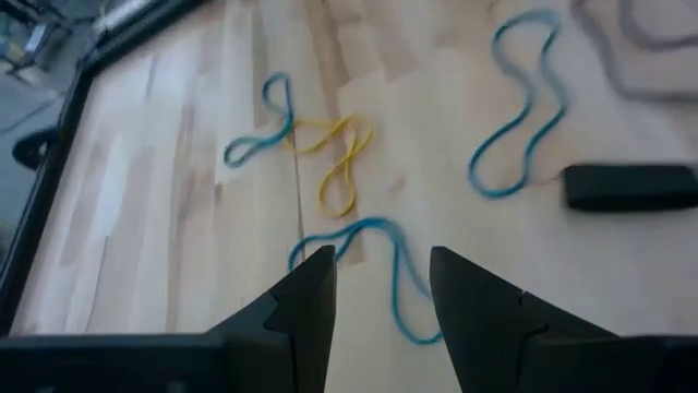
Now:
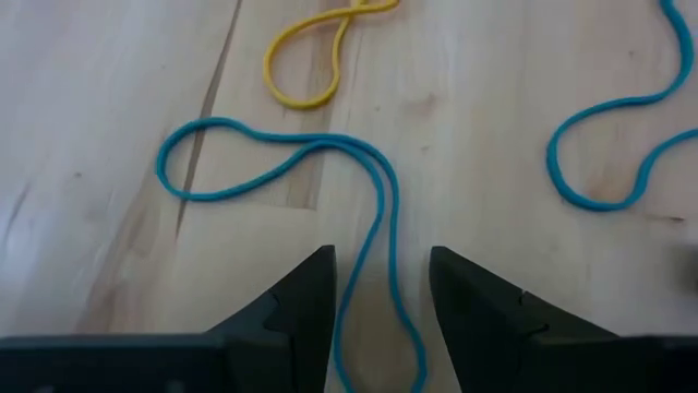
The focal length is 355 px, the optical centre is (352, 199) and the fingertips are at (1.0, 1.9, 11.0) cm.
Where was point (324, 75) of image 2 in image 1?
[347, 193]
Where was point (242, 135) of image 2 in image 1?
[321, 239]
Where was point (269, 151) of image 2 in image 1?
[336, 241]
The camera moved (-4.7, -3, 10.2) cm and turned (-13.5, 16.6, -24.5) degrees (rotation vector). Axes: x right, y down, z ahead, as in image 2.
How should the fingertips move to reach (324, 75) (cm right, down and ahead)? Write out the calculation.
Same point in image 1: (347, 193)
Lens distortion: small
Corrected for the turn = (347, 193) rotated by (13.5, -16.6, 24.5) degrees = (264, 82)
Shift in x = 264 - 324 = -60 px
Pixels from centre = 264 - 352 = -88 px
Depth = (focal length * move right - pixels from centre * move ahead) / shift = (355 * (-4.7) - (-88) * 10.2) / (-60) = (-1668.5 - (-897.6)) / (-60) = -770.9 / (-60) = 12.8 cm
Right of the camera = (x - centre x) * depth / focal length = (324 - 352) * 12.8 / 355 = -1.0 cm
Down from the camera = (y - centre y) * depth / focal length = (75 - 199) * 12.8 / 355 = -4.5 cm
From the fingertips = (right, down, depth) - fingertips = (-1.0, -4.5, 12.8) - (1.0, 1.9, 11.0) = (-2.0, -6.4, 1.8) cm
Would closing now pinch that exact spot? no
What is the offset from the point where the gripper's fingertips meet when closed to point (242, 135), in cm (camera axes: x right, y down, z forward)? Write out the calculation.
Same point in image 1: (321, 239)
Lens distortion: small
Corrected for the turn = (321, 239) rotated by (13.5, -16.6, 24.5) degrees = (217, 116)
Shift in x = 217 - 242 = -25 px
Pixels from centre = 217 - 352 = -135 px
Depth = (focal length * move right - pixels from centre * move ahead) / shift = (355 * (-4.7) - (-135) * 10.2) / (-25) = (-1668.5 - (-1377)) / (-25) = -291.5 / (-25) = 11.7 cm
Right of the camera = (x - centre x) * depth / focal length = (242 - 352) * 11.7 / 355 = -3.6 cm
Down from the camera = (y - centre y) * depth / focal length = (135 - 199) * 11.7 / 355 = -2.1 cm
From the fingertips = (right, down, depth) - fingertips = (-3.6, -2.1, 11.7) - (1.0, 1.9, 11.0) = (-4.6, -4.0, 0.7) cm
Would closing now pinch that exact spot? no
